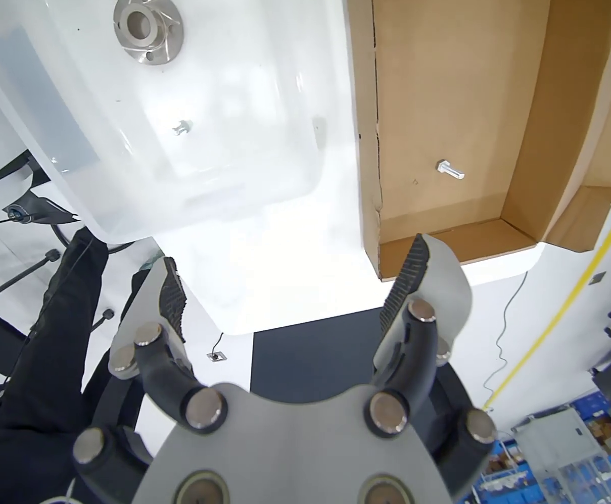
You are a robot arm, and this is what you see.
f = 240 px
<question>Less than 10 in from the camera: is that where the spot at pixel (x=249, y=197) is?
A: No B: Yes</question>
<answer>B</answer>
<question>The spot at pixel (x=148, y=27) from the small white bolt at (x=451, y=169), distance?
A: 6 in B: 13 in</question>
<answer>B</answer>
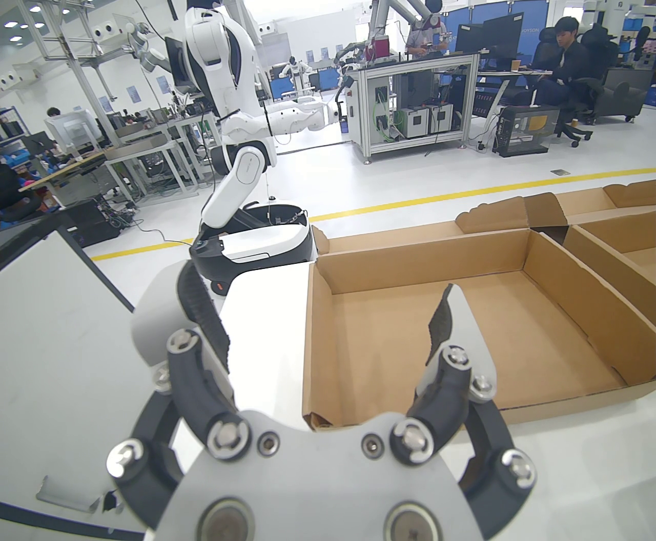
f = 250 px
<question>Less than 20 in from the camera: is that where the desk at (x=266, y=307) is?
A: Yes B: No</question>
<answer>A</answer>
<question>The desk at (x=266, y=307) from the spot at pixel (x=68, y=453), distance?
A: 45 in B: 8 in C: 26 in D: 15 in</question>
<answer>D</answer>
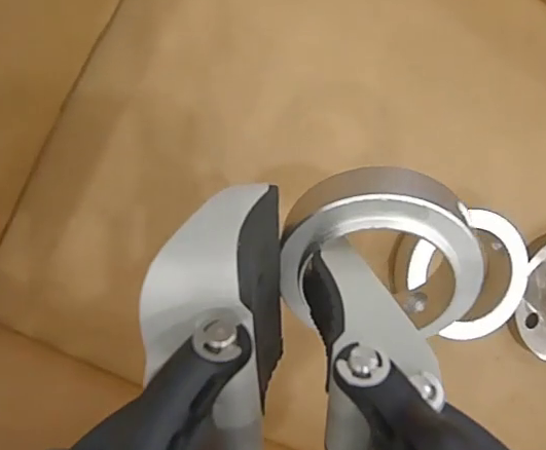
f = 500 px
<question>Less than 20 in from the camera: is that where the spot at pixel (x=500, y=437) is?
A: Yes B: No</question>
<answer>A</answer>
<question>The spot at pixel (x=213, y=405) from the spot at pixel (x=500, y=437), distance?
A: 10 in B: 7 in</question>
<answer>B</answer>
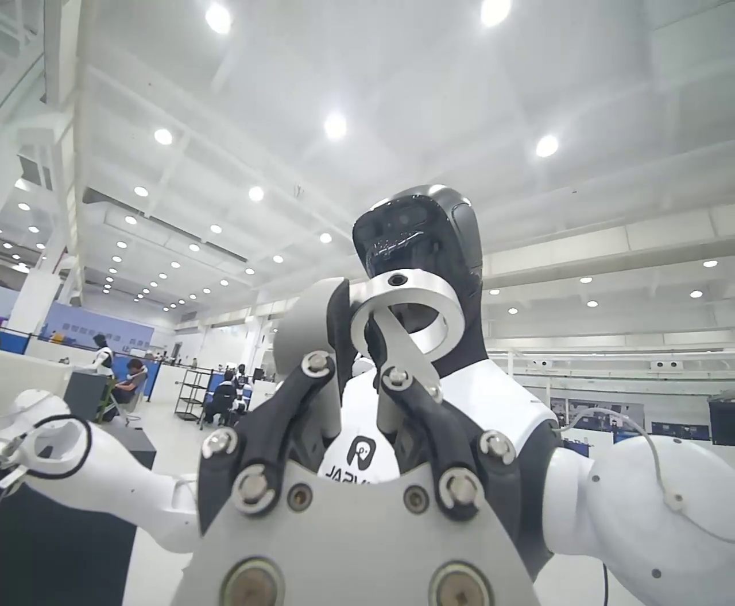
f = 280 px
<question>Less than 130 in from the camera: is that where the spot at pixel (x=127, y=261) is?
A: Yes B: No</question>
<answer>B</answer>
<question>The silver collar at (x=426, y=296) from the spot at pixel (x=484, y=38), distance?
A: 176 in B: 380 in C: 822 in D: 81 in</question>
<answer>A</answer>
